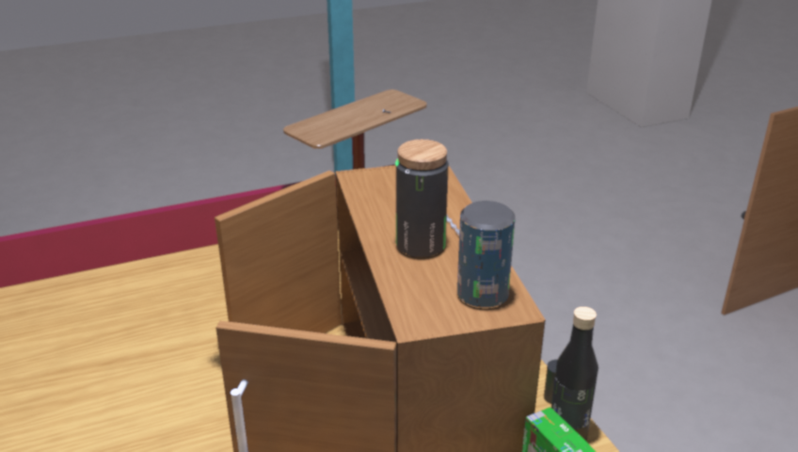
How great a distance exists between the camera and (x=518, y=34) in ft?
17.133

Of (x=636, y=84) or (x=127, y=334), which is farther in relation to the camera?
(x=636, y=84)

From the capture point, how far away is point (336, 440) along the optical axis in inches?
41.90

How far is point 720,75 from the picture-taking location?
460.9 centimetres

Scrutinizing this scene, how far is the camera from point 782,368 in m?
2.516

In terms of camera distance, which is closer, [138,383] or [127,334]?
[138,383]

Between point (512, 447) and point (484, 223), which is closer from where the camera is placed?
point (484, 223)

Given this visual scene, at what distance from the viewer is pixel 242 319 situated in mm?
1329

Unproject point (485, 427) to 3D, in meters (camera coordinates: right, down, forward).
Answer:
(0.112, 0.263, 1.085)

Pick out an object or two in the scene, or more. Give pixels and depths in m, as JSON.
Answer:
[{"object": "can", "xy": [485, 253], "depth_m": 0.989}]

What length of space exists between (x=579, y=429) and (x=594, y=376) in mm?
99

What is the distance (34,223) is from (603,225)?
7.268 ft

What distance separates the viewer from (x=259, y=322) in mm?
1358

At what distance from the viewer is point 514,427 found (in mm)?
1097

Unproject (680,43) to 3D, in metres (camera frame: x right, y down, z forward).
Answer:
(1.306, -0.844, 3.857)

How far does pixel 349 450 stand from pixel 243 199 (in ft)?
2.544

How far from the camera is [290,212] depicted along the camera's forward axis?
1313 millimetres

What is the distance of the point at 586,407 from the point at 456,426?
0.808 feet
